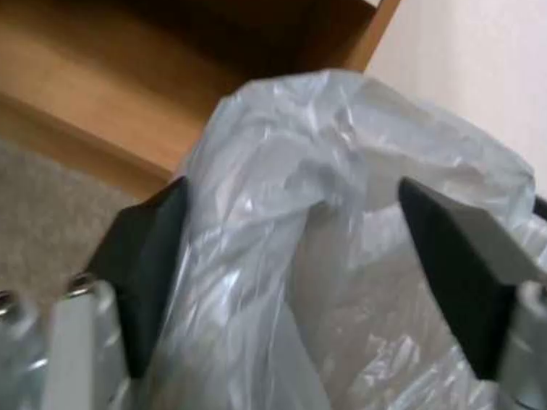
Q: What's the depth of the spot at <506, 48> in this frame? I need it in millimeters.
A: ~597 millimeters
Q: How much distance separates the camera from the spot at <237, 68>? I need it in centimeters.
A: ~52.7 centimeters
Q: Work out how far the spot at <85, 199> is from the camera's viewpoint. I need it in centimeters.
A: ~39.7 centimeters
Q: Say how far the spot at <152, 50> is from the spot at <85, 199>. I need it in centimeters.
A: ~17.8 centimeters
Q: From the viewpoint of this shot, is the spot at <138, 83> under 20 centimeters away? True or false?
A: False
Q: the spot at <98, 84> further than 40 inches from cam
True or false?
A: False
